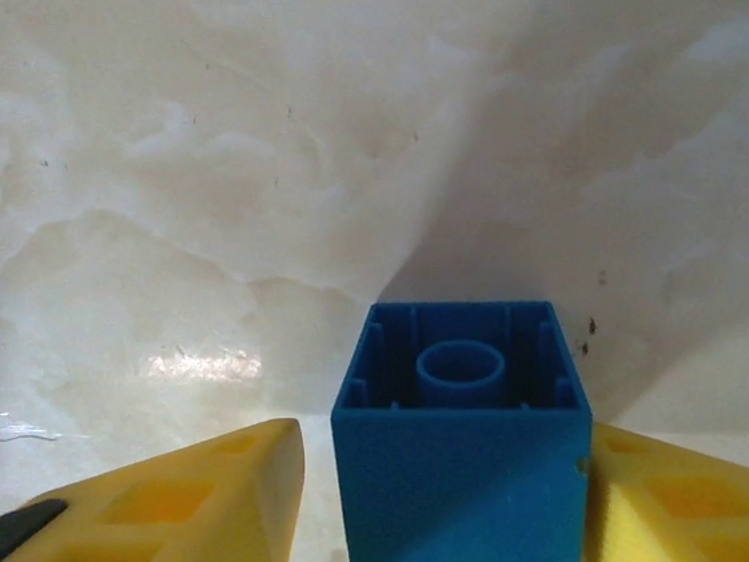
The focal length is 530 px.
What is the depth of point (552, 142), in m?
0.083
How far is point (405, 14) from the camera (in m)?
0.078
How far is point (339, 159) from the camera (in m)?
0.086
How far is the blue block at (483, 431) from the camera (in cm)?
6.8
